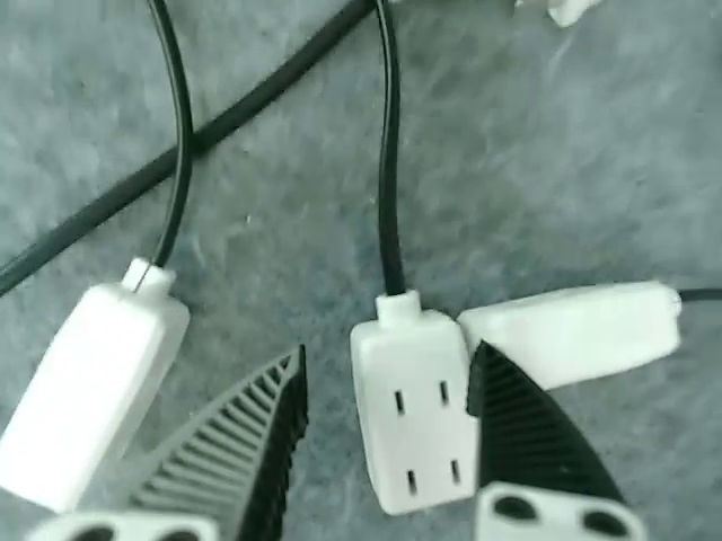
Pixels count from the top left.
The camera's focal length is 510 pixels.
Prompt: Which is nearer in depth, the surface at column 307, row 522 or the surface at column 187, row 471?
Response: Comparing the surface at column 307, row 522 with the surface at column 187, row 471, the nearer to the camera is the surface at column 187, row 471.

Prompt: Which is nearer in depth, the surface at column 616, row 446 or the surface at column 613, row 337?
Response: Comparing the surface at column 616, row 446 with the surface at column 613, row 337, the nearer to the camera is the surface at column 613, row 337.

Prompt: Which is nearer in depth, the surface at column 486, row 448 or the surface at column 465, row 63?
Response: Comparing the surface at column 486, row 448 with the surface at column 465, row 63, the nearer to the camera is the surface at column 486, row 448.

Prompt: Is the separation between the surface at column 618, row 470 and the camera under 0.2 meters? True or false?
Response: true

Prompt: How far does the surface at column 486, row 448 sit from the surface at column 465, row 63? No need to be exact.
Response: The segment joining the surface at column 465, row 63 and the surface at column 486, row 448 has a length of 0.10 meters.

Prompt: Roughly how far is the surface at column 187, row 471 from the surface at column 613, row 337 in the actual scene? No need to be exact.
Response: The distance separating the surface at column 187, row 471 and the surface at column 613, row 337 is roughly 0.10 meters.

